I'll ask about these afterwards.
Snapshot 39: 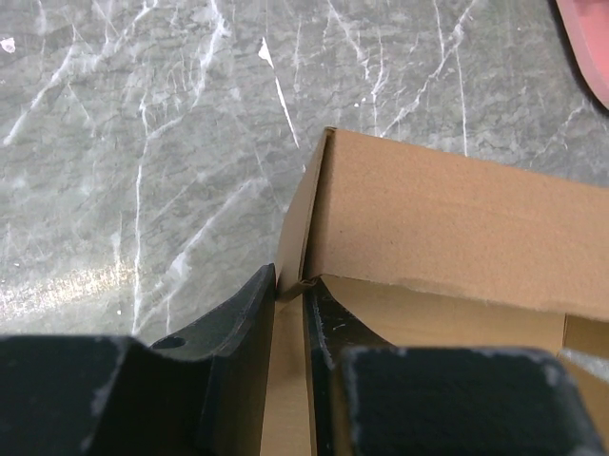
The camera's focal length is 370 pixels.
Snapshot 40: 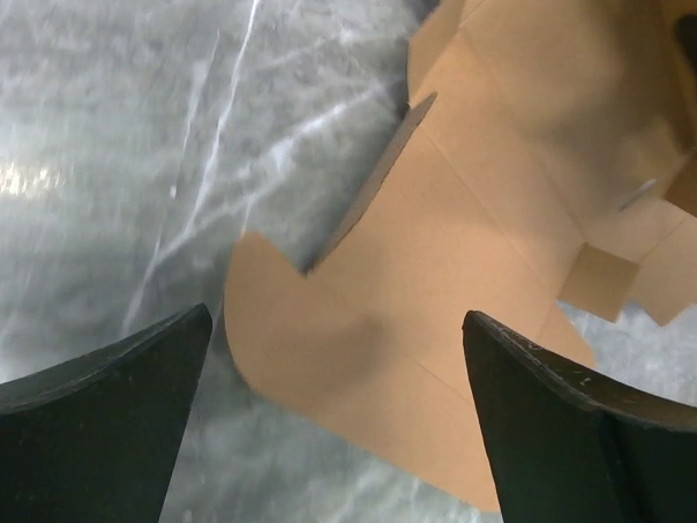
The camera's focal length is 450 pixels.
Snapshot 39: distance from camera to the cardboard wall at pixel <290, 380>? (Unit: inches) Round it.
roughly 8 inches
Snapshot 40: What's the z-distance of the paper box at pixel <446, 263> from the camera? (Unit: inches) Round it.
roughly 9 inches
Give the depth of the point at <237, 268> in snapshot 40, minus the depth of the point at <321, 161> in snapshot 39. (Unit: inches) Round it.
3 inches
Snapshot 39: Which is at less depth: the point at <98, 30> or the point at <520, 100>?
the point at <98, 30>
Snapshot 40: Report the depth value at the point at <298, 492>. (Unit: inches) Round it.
roughly 8 inches
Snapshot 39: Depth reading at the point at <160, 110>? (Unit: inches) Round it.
roughly 11 inches
